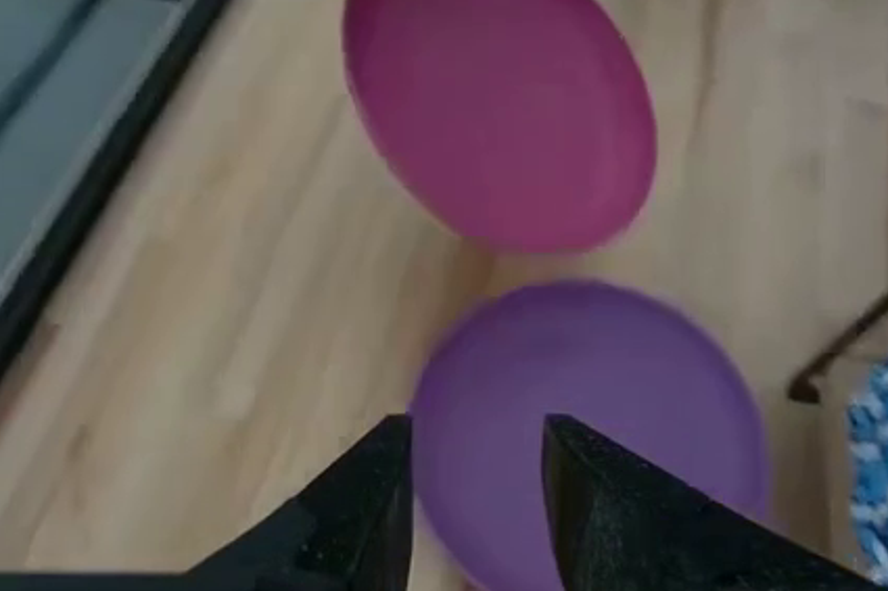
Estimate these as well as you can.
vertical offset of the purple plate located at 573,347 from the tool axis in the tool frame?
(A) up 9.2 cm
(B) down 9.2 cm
(B)
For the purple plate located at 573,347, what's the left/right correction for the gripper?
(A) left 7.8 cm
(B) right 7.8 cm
(B)
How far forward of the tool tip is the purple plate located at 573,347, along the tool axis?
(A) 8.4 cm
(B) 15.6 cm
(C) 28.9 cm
(C)
